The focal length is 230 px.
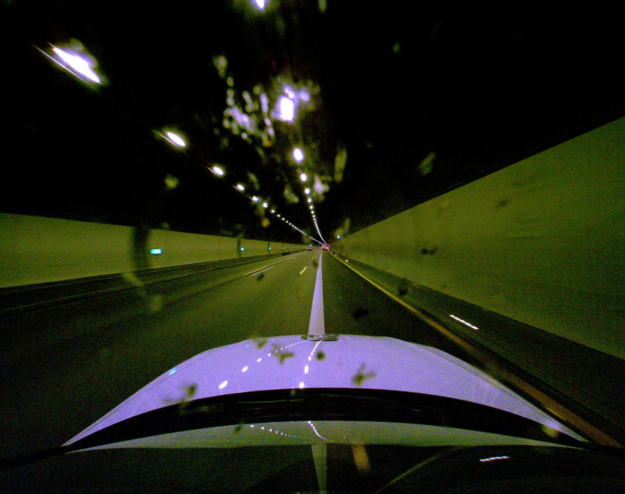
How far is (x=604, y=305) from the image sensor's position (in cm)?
314

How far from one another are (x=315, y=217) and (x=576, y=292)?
140 feet

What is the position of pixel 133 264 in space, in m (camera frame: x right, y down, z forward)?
(-12.45, 1.26, 15.86)

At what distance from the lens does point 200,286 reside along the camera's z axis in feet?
30.6

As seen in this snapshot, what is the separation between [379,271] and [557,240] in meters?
9.79

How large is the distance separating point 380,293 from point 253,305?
403cm

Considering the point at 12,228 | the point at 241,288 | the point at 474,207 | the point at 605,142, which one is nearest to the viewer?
the point at 605,142

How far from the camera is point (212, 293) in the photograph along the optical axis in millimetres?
7777

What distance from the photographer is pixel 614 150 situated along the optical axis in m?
3.05

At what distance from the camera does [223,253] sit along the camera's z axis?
30.6 metres

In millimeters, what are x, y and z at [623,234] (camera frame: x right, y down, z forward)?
(3976, -140, 3032)

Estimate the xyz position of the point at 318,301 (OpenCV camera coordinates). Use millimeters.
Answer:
(58, 1570, 6665)

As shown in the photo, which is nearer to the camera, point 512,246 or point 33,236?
point 512,246

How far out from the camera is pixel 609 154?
3.10m

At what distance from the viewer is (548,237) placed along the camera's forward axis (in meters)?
4.03

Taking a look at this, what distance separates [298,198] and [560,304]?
2947cm

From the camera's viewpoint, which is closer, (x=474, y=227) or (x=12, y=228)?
(x=474, y=227)

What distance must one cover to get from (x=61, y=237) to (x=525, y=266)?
18129 mm

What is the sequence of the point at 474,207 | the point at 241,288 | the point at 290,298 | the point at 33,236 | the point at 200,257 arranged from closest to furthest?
the point at 474,207 → the point at 290,298 → the point at 241,288 → the point at 33,236 → the point at 200,257

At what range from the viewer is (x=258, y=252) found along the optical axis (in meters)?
47.3

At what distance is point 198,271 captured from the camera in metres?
14.0

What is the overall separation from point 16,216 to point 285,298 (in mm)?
12233

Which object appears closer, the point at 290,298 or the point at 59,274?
the point at 290,298
